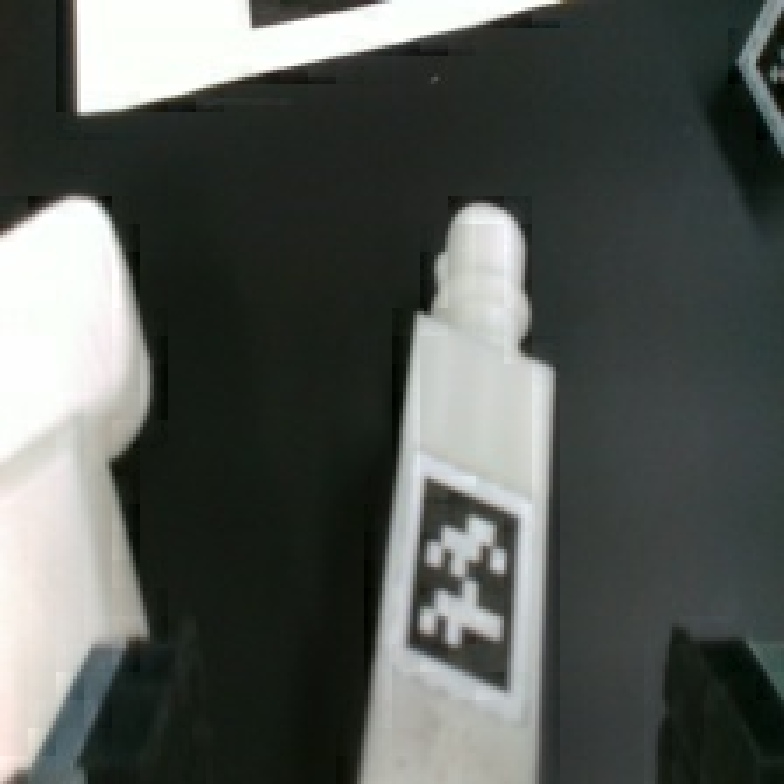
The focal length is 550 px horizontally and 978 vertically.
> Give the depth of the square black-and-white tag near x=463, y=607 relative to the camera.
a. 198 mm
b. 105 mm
b
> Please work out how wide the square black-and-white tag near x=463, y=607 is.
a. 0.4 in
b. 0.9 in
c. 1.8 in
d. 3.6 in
b
